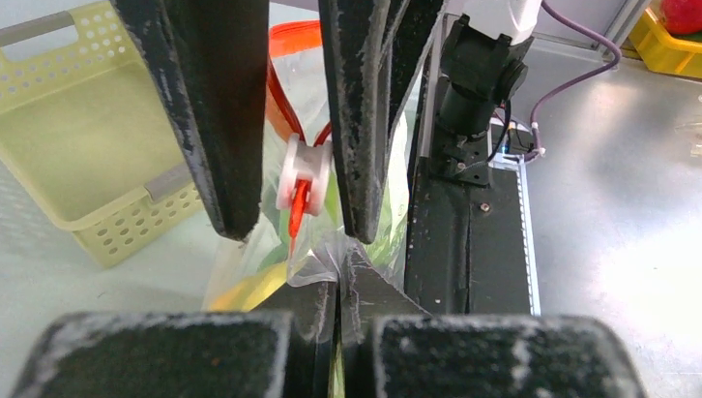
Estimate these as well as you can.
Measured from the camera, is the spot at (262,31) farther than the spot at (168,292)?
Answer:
No
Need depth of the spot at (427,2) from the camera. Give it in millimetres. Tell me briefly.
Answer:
The spot at (427,2) sits about 105 millimeters away.
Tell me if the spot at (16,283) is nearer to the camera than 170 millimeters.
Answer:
No
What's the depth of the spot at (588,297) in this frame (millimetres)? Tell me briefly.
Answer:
Maybe 406 millimeters.
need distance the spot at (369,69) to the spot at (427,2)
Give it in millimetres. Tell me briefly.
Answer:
That's roughly 47 millimeters.
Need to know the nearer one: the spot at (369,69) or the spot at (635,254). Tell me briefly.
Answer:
The nearer one is the spot at (369,69).
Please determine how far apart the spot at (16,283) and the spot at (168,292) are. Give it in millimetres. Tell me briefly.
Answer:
Close to 128 millimeters.
